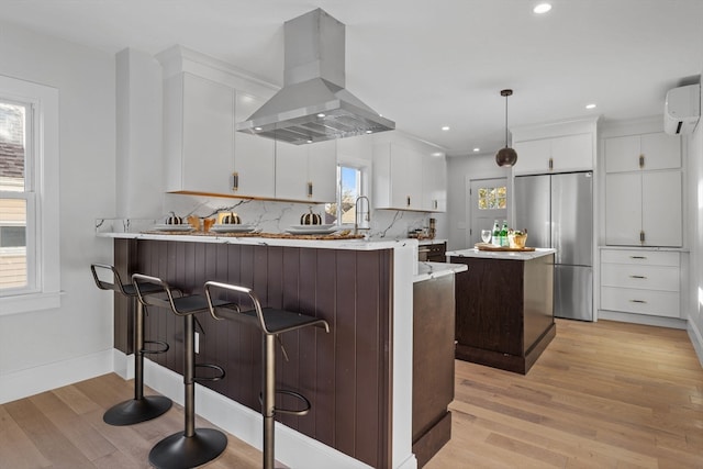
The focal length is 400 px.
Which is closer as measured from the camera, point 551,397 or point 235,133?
point 551,397

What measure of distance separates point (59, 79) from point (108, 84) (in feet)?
1.06

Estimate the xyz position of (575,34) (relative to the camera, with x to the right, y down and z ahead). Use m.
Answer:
(1.56, -1.39, 2.76)

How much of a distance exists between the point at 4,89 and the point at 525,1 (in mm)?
3354

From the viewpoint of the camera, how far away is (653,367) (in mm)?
3266

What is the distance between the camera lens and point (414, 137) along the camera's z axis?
5.96m

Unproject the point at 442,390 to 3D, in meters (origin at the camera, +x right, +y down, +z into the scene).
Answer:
(0.48, 0.83, 2.11)

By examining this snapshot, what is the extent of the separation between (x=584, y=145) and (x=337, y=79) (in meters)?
3.70

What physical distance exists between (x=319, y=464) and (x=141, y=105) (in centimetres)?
285

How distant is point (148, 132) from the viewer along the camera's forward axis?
3.14 meters

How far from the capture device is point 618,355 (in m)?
3.58

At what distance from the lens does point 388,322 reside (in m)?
1.61

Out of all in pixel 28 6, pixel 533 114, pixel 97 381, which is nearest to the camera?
pixel 28 6

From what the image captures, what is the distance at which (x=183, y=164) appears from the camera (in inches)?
122

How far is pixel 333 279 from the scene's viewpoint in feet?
5.74

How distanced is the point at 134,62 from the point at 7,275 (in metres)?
1.77

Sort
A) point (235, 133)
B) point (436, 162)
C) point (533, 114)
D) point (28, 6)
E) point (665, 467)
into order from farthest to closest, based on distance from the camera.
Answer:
point (436, 162) > point (533, 114) > point (235, 133) > point (28, 6) > point (665, 467)

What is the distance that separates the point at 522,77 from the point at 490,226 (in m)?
3.85

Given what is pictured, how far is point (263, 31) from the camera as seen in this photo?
2744 millimetres

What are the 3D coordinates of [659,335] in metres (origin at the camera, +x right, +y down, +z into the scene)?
(3.33, 1.09, 4.28)

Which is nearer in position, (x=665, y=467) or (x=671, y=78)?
(x=665, y=467)

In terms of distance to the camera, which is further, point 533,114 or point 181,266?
point 533,114

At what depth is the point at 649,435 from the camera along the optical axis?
2.19 metres
